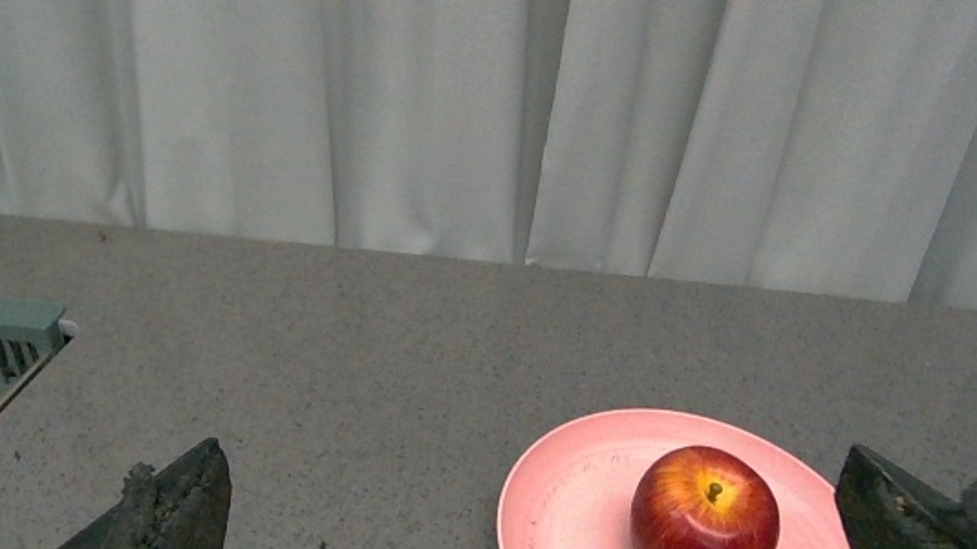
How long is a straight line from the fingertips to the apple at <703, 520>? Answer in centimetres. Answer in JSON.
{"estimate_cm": 31.6}

